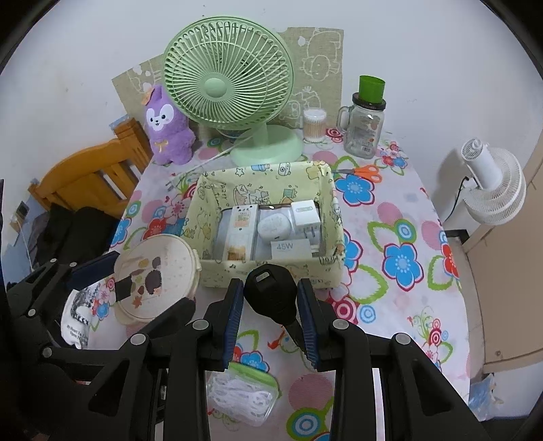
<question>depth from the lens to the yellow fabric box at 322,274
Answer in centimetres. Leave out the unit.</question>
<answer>22.6</answer>
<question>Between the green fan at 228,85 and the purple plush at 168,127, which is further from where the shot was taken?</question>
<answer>purple plush</answer>
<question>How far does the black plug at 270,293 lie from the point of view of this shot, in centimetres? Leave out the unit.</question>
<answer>11.8</answer>
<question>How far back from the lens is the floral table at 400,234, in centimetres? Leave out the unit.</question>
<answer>31.5</answer>
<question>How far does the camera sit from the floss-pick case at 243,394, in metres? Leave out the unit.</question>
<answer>0.197</answer>
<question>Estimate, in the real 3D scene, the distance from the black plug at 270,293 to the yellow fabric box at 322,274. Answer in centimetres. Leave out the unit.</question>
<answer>12.3</answer>
